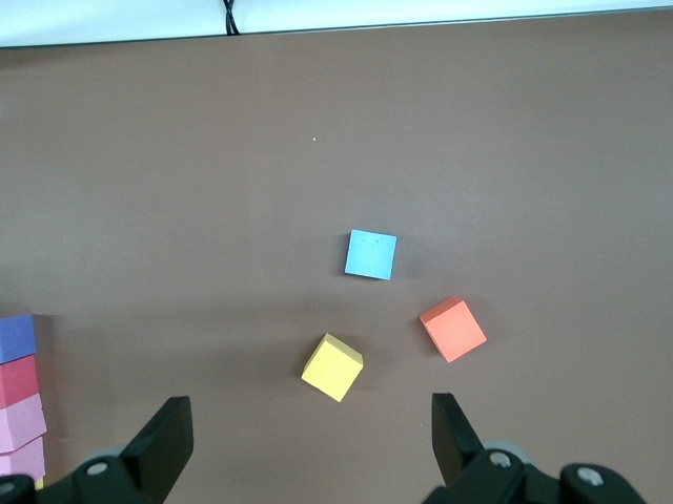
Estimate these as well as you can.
Told to pick the object farther left in the photo, which should the robot choose: the blue block at column 370, row 257 or the purple block at column 22, row 419?
A) the blue block B) the purple block

B

Pushing the orange cube at column 452, row 326 leftward: does that bring it nearer the image centre?
A) yes B) no

A

Would choosing the purple block at column 22, row 419 be an error if the request was for whichever of the purple block at column 22, row 419 and the yellow block at column 334, row 364 is further right in the image?
A) yes B) no

A

Suppose the yellow block at column 334, row 364 gets towed away from the orange cube at column 452, row 326. Which side of the yellow block at column 334, row 364 is at the front, right or left?
A) right B) left

B

